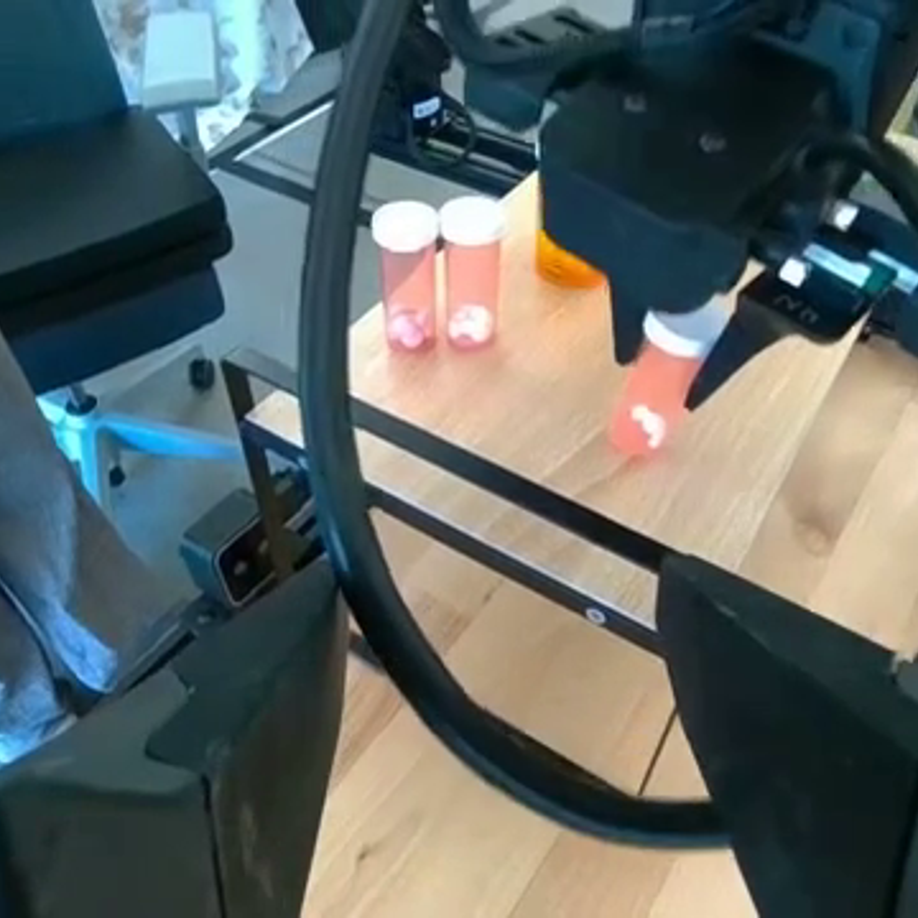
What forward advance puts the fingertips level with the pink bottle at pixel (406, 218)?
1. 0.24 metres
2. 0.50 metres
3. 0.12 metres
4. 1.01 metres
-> 1.
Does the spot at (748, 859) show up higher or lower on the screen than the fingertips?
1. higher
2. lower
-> 2.
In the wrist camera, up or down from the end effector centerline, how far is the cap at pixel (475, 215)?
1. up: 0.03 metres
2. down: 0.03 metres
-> 1.
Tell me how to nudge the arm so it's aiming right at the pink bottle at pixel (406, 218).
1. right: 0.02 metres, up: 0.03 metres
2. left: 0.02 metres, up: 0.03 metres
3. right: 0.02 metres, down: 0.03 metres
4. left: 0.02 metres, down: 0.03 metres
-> 2.
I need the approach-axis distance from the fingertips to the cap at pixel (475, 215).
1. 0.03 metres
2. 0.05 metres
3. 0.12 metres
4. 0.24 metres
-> 4.
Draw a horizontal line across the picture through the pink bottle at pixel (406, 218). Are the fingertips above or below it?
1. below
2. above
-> 1.
